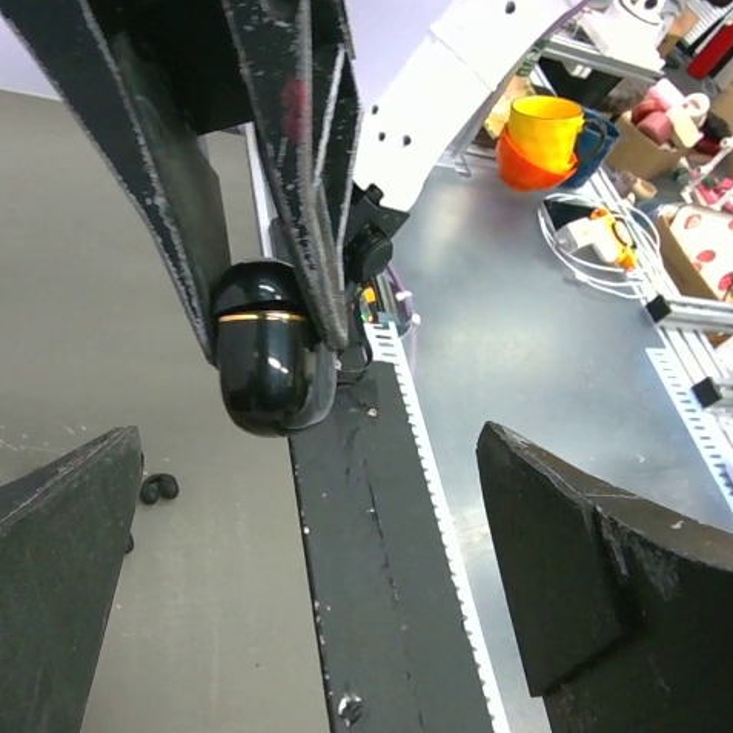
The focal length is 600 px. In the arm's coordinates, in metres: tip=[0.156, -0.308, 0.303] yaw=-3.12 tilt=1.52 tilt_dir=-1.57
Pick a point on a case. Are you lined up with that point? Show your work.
Case: at (263, 348)
Going straight down, the gripper lands at: (306, 442)
Error right in the image ≈ -0.016 m
Error up in the image ≈ 0.012 m
Image right, in the arm's axes = (cos(yaw), sin(yaw)) = (cos(-3.12), sin(-3.12)) = (-1.000, -0.022)
Image up, in the arm's axes = (-sin(yaw), cos(yaw)) = (0.022, -1.000)
Move = error right × image right + error up × image up = -0.016 × (-1.000, -0.022) + 0.012 × (0.022, -1.000) = (0.016, -0.012) m
Target = tip + move = (0.156, -0.308) + (0.016, -0.012) = (0.172, -0.320) m
Distance to move = √(0.016² + (-0.012)²) = 0.02000 m
Lined up (within 0.02 m)? 0.02000 ≥ 0.02, so no
